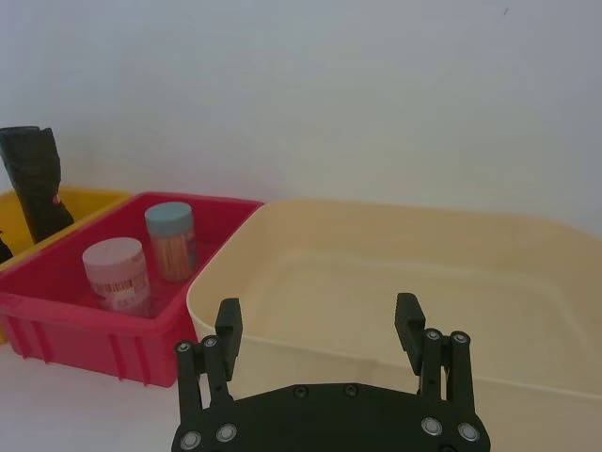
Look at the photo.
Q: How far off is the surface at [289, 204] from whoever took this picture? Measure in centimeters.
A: Roughly 46.2 cm from the viewpoint.
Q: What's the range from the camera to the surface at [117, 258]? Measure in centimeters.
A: Somewhere near 32.0 cm.
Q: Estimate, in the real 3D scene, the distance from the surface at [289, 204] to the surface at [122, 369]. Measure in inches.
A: Roughly 9.9 in.
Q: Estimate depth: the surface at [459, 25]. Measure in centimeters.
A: The surface at [459, 25] sits about 36.3 cm away.
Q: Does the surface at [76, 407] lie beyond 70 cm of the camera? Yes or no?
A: No.
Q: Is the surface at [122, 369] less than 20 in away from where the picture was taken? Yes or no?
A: Yes.
